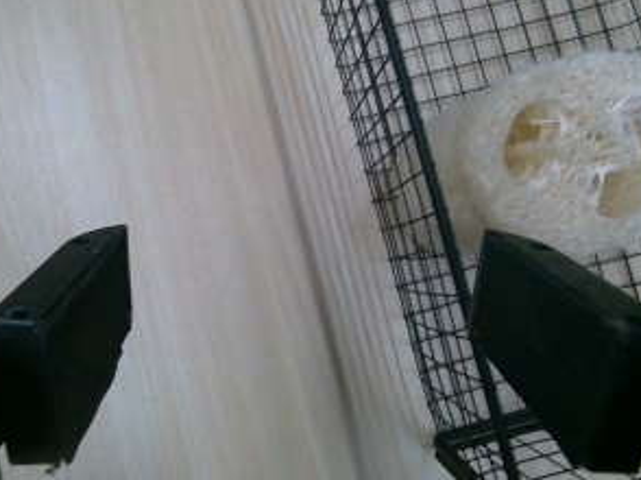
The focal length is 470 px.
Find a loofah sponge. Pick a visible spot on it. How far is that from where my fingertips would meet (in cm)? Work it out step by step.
Where the fingertips would meet: at (291, 254), depth ≈ 11.2 cm
Loofah sponge: at (565, 147), depth ≈ 13.9 cm
Forward = object depth - fingertip depth = 13.9 - 11.2 = 2.7 cm
Right of the fingertips ≈ 8.3 cm
Down from the fingertips ≈ -3.0 cm
Total distance = √(forward² + right² + down²) = √(2.7² + 8.3² + (-3.0)²) = 9.2 cm
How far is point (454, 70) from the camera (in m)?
0.224
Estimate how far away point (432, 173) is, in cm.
13.6
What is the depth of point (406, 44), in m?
0.225
